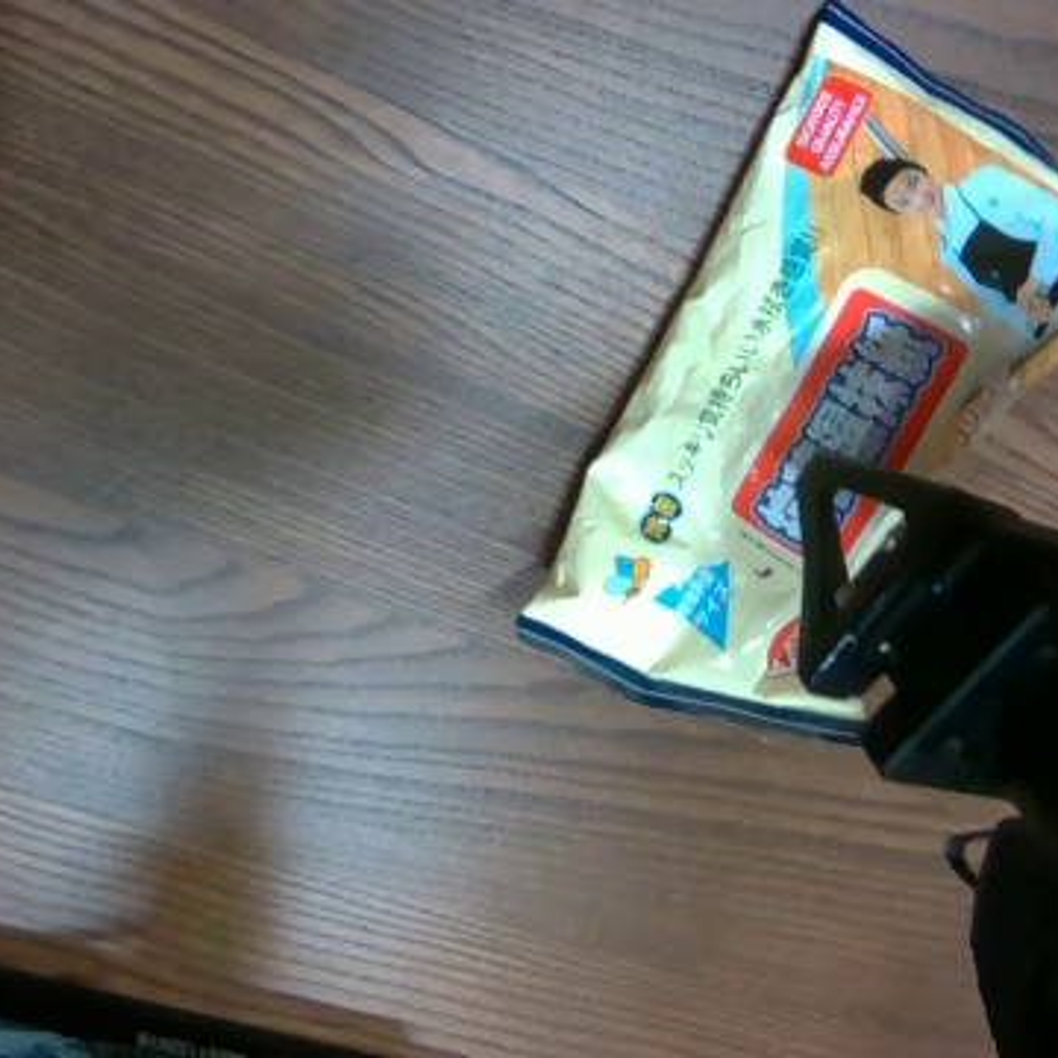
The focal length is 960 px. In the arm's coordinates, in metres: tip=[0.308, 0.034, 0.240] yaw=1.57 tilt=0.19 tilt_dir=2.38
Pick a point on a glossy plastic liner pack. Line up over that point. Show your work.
Glossy plastic liner pack: at (915, 265)
Going straight down, the gripper lands at: (369, 403)
Offset right in the picture: about 0.181 m
Offset up in the picture: about 0.048 m
Picture right, in the arm's axes = (cos(yaw), sin(yaw)) = (cos(1.57), sin(1.57)) = (0.001, 1.000)
Picture up, in the arm's axes = (-sin(yaw), cos(yaw)) = (-1.000, 0.001)
Move = offset right * picture right + offset up * picture up = 0.181 * (0.001, 1.000) + 0.048 * (-1.000, 0.001) = (-0.048, 0.181) m
New position = tip + move = (0.308, 0.034) + (-0.048, 0.181) = (0.260, 0.215) m
Length of the move = sqrt((-0.048)^2 + 0.181^2) = 0.187 m
Lined up before moving (within 0.02 m)? 0.187 >= 0.02, so no
